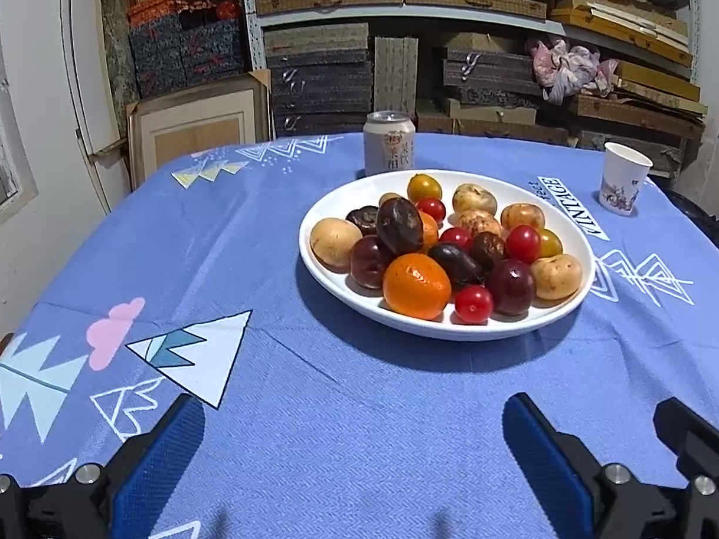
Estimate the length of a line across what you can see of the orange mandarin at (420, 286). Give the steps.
Actual size ≈ 4.9 cm
Edges: (382, 274), (451, 297)
Size in the image = √((451 − 382)² + (297 − 274)²) = 73 px
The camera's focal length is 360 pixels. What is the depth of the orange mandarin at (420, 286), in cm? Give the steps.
Distance from the camera = focal length × actual size / size in the image = 360 × 4.9 / 73 = 24.2 cm
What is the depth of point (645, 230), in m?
0.35
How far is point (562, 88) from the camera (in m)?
0.98
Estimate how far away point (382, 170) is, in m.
0.43
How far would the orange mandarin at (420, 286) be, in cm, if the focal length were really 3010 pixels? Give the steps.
Distance from the camera = focal length × actual size / size in the image = 3010 × 4.9 / 73 = 202.0 cm
